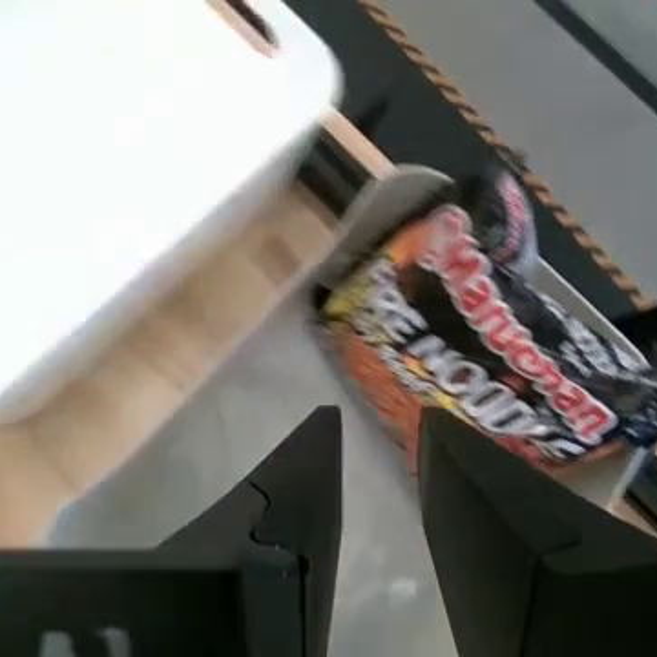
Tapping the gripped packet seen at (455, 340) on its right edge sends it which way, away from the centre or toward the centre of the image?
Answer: toward the centre
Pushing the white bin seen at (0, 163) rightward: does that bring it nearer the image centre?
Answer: yes
